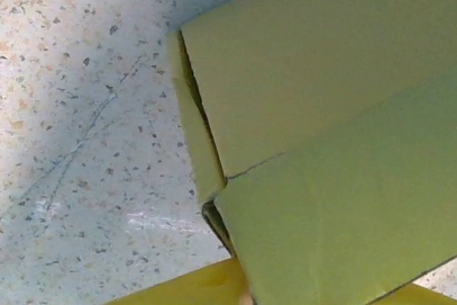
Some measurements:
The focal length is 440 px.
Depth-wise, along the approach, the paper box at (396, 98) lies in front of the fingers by 0.009 metres.
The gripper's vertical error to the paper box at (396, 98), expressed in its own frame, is 0.039 metres up.
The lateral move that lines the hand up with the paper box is 0.021 metres to the right.
